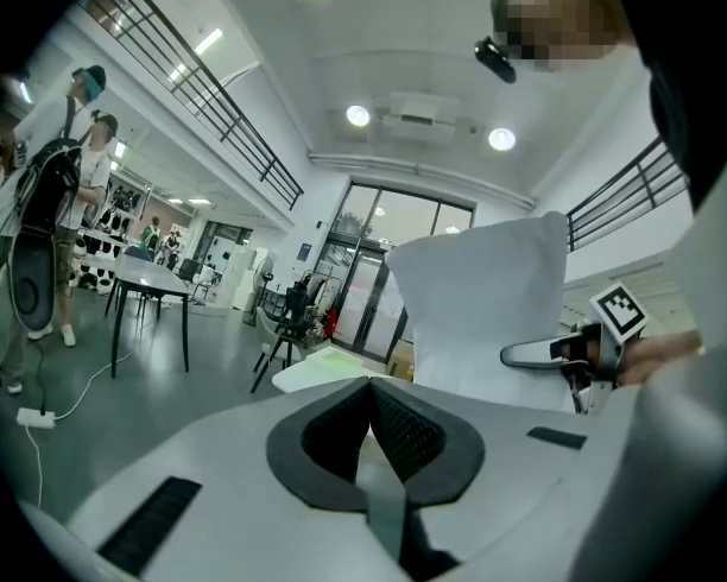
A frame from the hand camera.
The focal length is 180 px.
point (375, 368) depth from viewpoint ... 3.43 m
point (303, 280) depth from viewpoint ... 3.93 m
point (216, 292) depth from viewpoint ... 4.18 m
